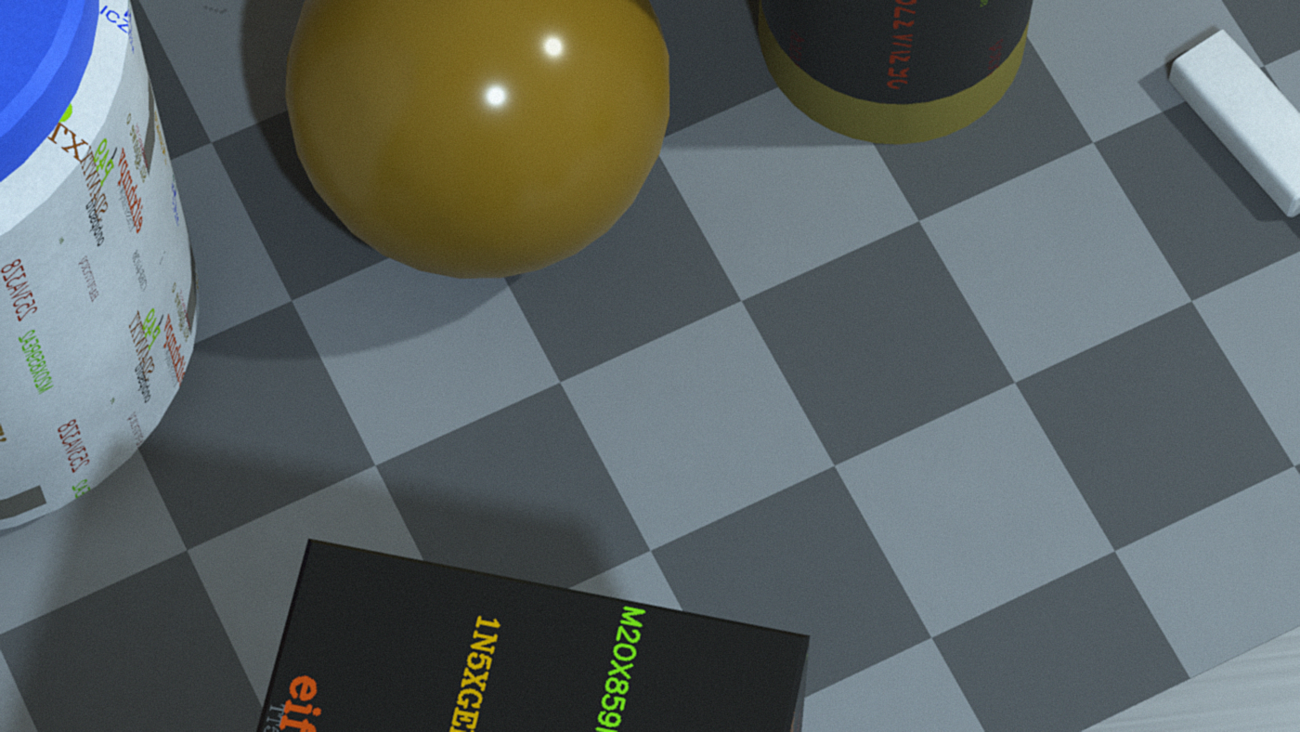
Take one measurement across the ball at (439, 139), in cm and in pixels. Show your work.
Real size ≈ 6.3 cm
Edges: (294, 139), (662, 139)
Size in pixels = 662 - 294 = 368 px
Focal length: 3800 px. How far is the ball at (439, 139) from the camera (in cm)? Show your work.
Distance = focal length × real size / size in pixels = 3800 × 6.3 / 368 = 65.1 cm
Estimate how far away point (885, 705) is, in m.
0.65
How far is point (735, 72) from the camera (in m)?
0.70
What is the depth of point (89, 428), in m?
0.64
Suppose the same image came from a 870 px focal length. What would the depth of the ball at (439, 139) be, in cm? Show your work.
Distance = focal length × real size / size in pixels = 870 × 6.3 / 368 = 14.9 cm
